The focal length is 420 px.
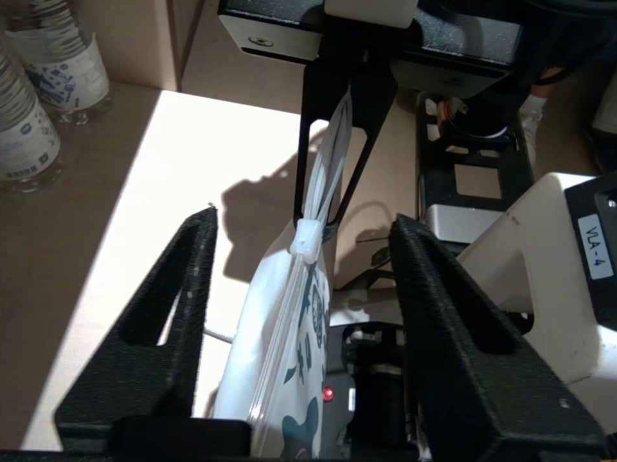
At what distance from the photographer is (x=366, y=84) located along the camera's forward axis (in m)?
0.21

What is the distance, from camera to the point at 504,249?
35.0cm

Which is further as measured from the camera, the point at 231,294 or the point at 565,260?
the point at 231,294

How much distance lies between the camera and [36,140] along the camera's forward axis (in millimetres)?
323

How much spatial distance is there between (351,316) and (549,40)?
61.7 centimetres

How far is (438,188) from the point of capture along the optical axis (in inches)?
22.39

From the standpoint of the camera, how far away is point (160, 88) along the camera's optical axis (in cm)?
44.6

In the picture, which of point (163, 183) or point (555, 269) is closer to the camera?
point (555, 269)

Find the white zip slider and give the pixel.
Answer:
(306,240)

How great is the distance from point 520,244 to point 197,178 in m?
0.28

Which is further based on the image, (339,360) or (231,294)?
(339,360)

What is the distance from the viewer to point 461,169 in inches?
23.29

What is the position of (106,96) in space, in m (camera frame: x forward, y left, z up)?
(0.408, 0.206, 0.137)

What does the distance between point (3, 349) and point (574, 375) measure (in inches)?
15.22

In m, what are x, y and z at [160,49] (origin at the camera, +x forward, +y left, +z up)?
(0.402, 0.146, 0.180)

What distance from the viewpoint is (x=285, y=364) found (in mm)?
122

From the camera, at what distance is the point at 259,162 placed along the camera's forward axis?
422 mm

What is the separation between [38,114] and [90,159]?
7.5 centimetres
